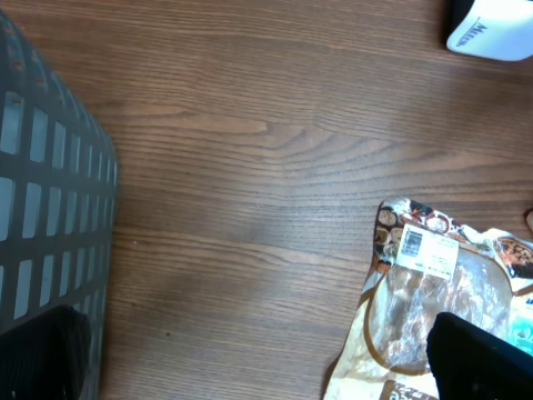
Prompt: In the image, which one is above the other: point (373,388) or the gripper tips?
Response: the gripper tips

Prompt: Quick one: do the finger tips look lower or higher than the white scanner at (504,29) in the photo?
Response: lower

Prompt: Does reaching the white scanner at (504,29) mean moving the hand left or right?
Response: right

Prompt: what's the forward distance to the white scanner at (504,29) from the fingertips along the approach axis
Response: around 29.6 cm

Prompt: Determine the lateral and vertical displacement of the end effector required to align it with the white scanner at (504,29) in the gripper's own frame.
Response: right by 22.9 cm and up by 7.0 cm

